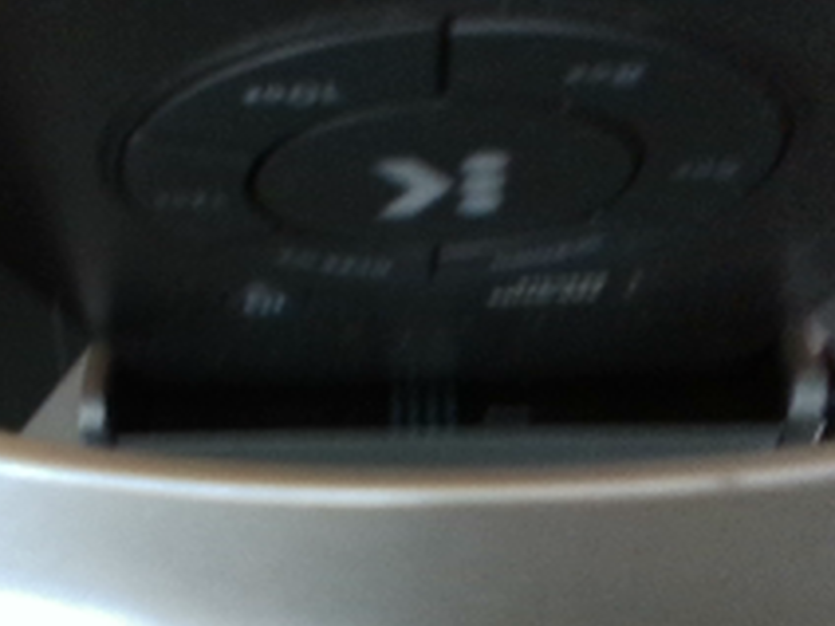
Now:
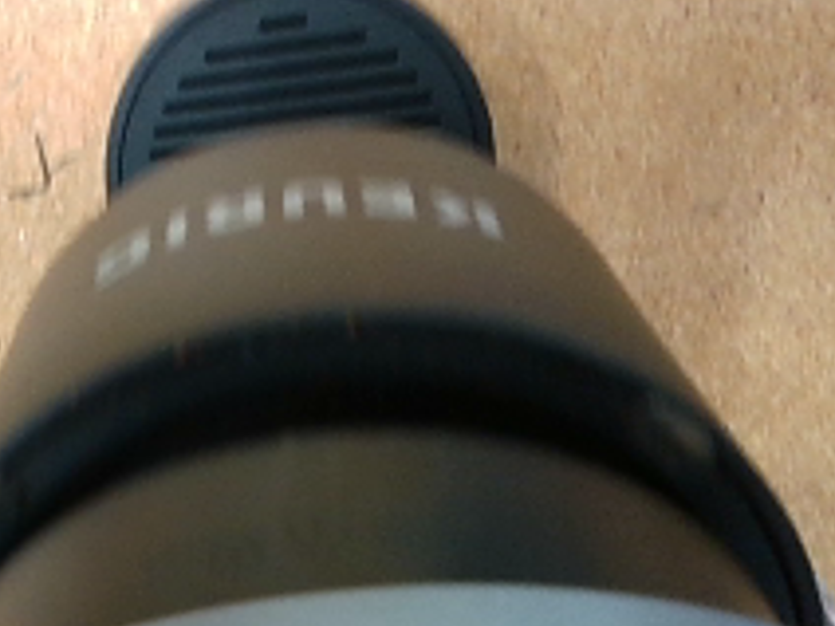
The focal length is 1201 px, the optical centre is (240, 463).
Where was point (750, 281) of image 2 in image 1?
out of view
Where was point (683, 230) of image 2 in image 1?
out of view
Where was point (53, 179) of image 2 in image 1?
out of view
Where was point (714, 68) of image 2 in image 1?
out of view
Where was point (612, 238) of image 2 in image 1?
out of view
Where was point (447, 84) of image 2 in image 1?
out of view
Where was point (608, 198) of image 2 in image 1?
out of view
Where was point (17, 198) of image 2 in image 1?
out of view
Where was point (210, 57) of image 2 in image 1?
out of view
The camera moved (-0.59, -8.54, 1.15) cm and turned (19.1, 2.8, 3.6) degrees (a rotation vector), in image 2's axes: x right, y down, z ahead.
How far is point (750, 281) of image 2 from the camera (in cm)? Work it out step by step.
In image 1: out of view, so can't triangulate
Depth ≈ 41.5 cm
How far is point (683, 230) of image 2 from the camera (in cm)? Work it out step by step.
In image 1: out of view, so can't triangulate
Depth ≈ 40.7 cm
